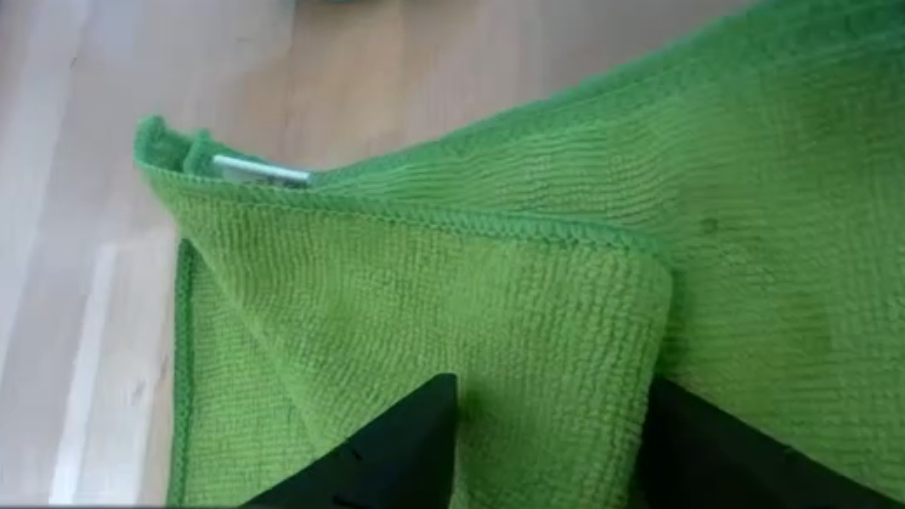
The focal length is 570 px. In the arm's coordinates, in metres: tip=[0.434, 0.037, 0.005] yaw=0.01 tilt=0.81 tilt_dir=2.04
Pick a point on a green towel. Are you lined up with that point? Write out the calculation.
Green towel: pixel (546, 422)
Spot straight below the gripper: (552, 405)
Gap right in the image ~ 0.002 m
Gap up in the image ~ -0.004 m
Image right, in the arm's axes = (cos(yaw), sin(yaw)) = (cos(0.01), sin(0.01)) = (1.000, 0.010)
Image up, in the arm's axes = (-sin(yaw), cos(yaw)) = (-0.010, 1.000)
Move = gap right * image right + gap up * image up = 0.002 * (1.000, 0.010) + (-0.004) * (-0.010, 1.000) = (0.002, -0.004) m
Goal = tip + move = (0.434, 0.037) + (0.002, -0.004) = (0.436, 0.033) m
Length of the move = sqrt(0.002**2 + (-0.004)**2) = 0.004 m
Lined up (within 0.02 m)? 0.004 < 0.02, so yes
